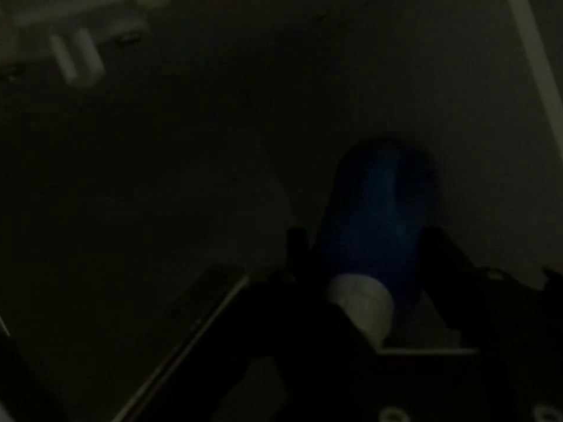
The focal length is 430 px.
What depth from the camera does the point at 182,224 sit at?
0.38 meters

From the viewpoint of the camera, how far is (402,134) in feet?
0.70

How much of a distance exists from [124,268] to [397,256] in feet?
0.93

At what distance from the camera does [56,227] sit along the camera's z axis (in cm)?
34.9

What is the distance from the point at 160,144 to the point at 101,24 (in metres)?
0.26

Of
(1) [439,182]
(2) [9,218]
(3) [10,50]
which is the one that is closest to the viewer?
(3) [10,50]

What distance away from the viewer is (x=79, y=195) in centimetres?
35.1

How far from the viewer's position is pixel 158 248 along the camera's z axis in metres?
0.38

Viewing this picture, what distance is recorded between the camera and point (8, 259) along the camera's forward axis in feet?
1.12

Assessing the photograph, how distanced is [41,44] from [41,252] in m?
0.29

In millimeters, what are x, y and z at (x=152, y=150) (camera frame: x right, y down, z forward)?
(-108, -50, 365)

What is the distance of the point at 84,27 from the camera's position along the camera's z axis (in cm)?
10.6

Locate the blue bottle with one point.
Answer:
[378, 211]

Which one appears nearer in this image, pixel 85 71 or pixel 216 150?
pixel 85 71

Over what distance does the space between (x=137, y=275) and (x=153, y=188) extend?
7.6cm

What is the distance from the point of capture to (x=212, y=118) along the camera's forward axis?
37.7 centimetres

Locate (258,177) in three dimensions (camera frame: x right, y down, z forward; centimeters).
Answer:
(-2.1, -3.0, 39.6)
